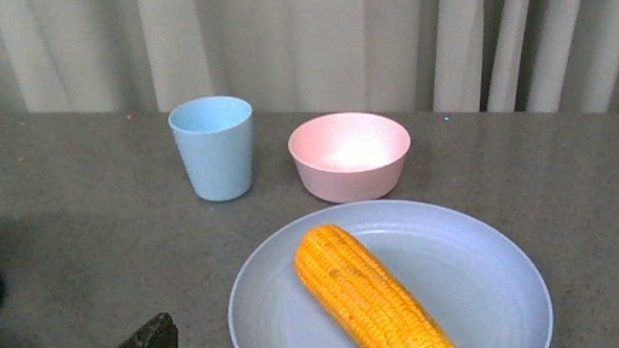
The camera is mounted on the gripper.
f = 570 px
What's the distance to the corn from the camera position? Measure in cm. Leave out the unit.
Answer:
38.3
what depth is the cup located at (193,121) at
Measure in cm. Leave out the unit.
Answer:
54.6
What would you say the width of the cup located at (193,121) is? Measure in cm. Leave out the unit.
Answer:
6.6
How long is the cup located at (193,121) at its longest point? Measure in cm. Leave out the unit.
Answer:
10.2
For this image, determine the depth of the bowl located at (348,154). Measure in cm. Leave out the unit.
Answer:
60.1
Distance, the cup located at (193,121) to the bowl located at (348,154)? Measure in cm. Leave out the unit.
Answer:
16.1
